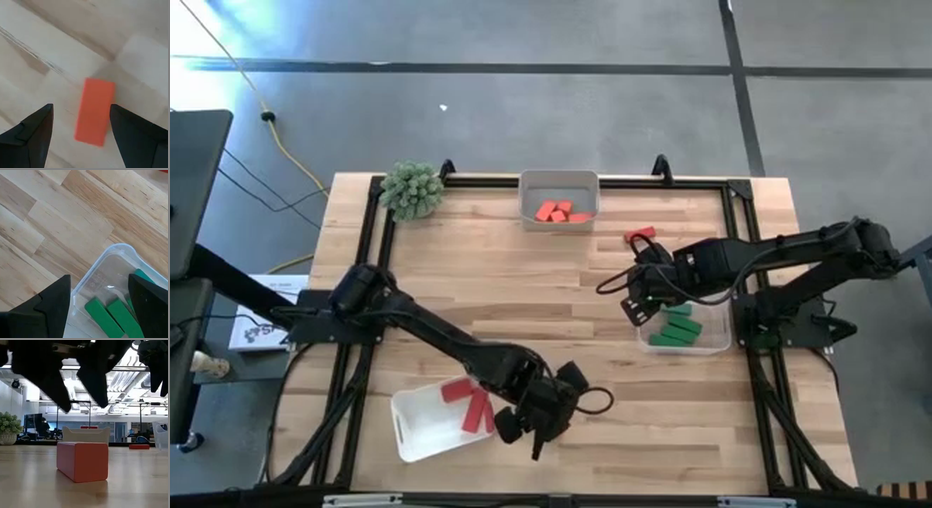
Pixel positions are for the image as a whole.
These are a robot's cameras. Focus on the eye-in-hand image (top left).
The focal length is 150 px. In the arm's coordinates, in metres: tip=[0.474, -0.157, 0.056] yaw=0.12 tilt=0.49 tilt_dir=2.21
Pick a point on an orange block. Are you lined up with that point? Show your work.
Orange block: at (94, 111)
Going straight down, the gripper lands at: (90, 108)
Gap right in the image ≈ 0.004 m
Gap up in the image ≈ -0.002 m
Image right, in the arm's axes = (cos(yaw), sin(yaw)) = (cos(0.12), sin(0.12)) = (0.993, 0.120)
Image up, in the arm's axes = (-sin(yaw), cos(yaw)) = (-0.120, 0.993)
Move = gap right × image right + gap up × image up = 0.004 × (0.993, 0.120) + (-0.002) × (-0.120, 0.993) = (0.004, -0.002) m
Target = tip + move = (0.474, -0.157) + (0.004, -0.002) = (0.478, -0.159) m
Length of the move = √(0.004² + (-0.002)²) = 0.004 m
Lined up (within 0.02 m)? 0.004 < 0.02, so yes
